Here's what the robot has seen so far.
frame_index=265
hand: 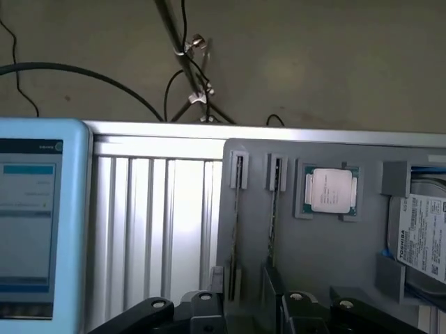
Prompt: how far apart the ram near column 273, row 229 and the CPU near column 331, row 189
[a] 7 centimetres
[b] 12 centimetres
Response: a

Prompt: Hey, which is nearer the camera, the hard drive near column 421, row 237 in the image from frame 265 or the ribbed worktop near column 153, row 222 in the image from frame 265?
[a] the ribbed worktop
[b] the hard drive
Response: b

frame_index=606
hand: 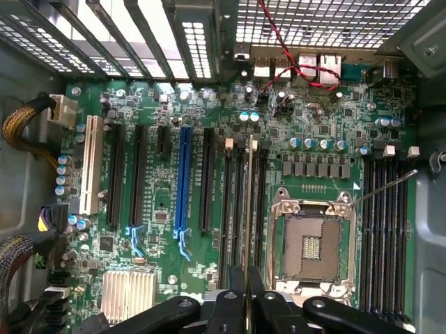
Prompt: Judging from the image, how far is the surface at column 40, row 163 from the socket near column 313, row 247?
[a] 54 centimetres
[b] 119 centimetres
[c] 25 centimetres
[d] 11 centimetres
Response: c

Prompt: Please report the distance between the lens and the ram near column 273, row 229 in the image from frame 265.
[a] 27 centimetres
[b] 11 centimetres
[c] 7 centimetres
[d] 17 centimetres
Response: a

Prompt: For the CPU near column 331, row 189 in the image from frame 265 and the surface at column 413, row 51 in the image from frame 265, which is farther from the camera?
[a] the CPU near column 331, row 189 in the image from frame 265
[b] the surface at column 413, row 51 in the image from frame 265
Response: b

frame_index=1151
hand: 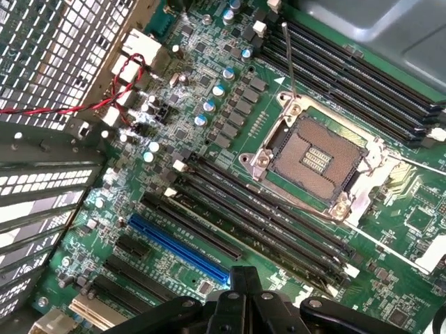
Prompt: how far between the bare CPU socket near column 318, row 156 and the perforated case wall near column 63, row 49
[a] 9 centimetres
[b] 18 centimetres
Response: b

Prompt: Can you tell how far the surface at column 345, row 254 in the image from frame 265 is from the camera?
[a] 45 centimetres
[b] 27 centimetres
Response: b

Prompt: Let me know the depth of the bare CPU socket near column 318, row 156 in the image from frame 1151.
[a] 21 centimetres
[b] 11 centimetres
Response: a

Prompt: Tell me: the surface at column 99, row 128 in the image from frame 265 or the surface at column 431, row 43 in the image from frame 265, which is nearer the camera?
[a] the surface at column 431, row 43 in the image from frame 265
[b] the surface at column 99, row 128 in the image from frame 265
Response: b

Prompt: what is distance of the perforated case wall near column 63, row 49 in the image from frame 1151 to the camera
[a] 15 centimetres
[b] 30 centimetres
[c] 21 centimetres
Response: a

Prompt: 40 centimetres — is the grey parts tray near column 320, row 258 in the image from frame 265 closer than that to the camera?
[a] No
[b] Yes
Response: b

